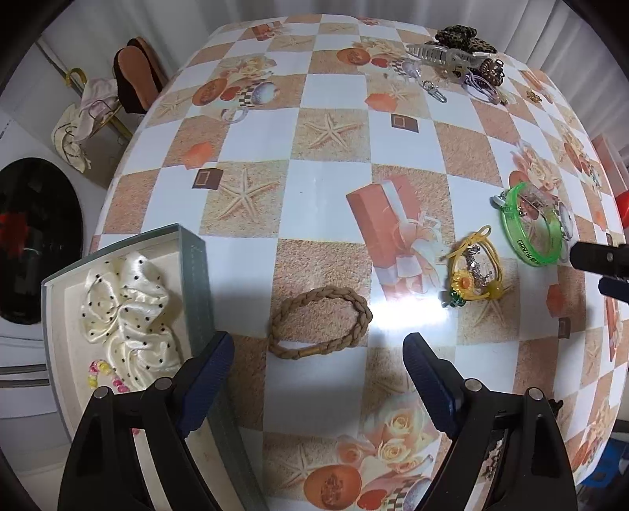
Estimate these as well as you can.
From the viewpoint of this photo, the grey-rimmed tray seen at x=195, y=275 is 137 mm away.
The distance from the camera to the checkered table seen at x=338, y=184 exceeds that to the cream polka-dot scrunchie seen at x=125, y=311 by 59 mm.
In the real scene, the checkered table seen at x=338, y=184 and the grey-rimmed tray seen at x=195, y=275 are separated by 116 mm, point to point.
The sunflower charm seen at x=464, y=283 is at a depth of 140 mm.
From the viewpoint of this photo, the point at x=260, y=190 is 171 mm away.
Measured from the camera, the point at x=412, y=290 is 150 mm away.
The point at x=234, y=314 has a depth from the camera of 152 mm.
